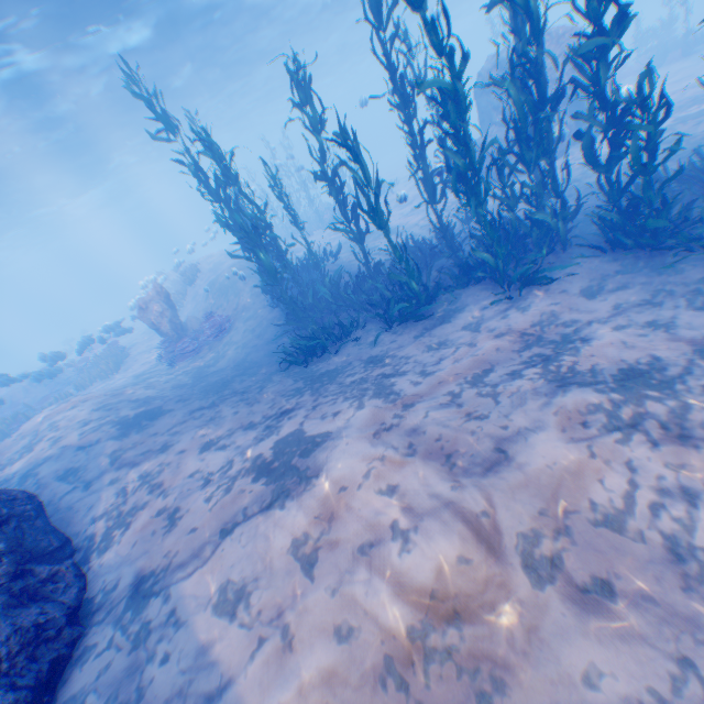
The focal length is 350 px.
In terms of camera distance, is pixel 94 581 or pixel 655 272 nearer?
pixel 94 581

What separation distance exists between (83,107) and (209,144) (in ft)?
64.1

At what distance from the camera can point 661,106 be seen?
546 cm

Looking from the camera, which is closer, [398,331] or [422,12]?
[422,12]

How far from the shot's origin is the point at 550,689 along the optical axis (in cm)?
274

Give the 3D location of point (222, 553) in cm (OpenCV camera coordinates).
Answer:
(-149, 233, 407)

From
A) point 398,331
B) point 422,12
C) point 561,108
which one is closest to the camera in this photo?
point 422,12

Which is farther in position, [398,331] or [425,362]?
[398,331]

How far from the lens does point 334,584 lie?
11.1ft

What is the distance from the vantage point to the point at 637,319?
18.1 ft

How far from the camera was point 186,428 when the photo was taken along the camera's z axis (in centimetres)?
721

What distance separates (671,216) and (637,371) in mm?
4791

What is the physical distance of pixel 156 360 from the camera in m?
15.7

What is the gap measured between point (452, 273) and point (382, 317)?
2.25m

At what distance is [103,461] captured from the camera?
6949 mm

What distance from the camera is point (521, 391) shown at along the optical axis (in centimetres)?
475

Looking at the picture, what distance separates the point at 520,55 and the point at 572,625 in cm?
844

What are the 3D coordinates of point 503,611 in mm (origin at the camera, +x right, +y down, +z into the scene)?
(1303, 2232, 3033)

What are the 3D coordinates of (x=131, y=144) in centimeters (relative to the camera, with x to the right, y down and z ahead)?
(-1995, -1876, 3184)

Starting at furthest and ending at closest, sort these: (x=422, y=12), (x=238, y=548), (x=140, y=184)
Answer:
(x=140, y=184), (x=422, y=12), (x=238, y=548)

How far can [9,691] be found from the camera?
340cm

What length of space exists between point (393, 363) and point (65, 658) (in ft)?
19.9

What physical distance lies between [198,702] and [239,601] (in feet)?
2.52
